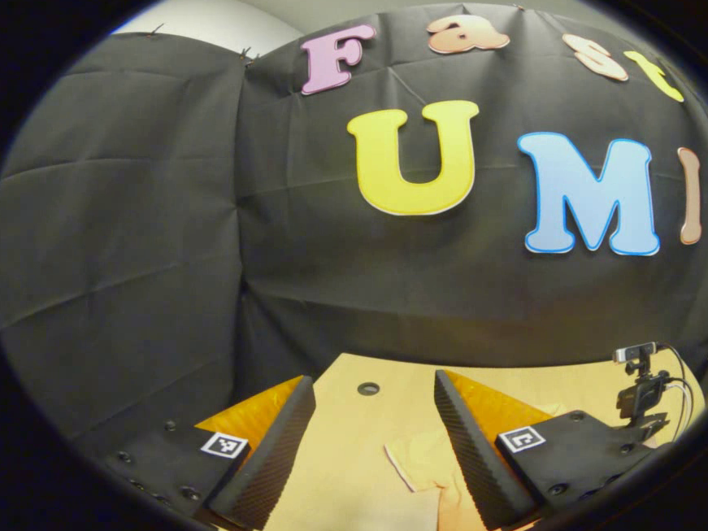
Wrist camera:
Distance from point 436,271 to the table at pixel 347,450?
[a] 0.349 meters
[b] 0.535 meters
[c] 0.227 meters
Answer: b
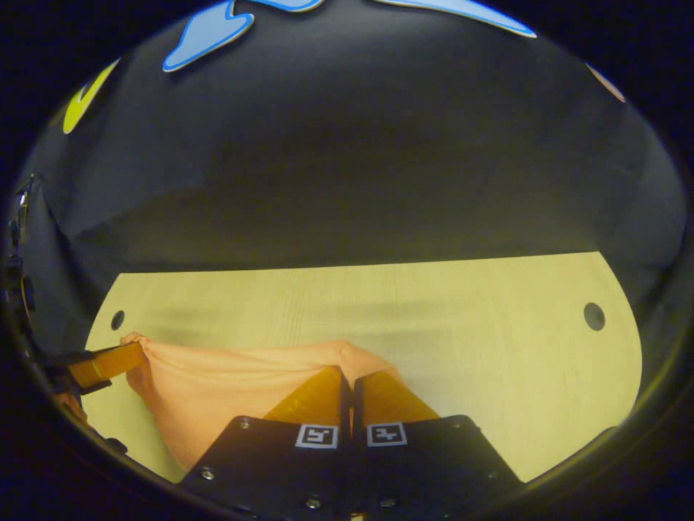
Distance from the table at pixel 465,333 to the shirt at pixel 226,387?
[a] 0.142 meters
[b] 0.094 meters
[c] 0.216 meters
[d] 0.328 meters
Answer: d
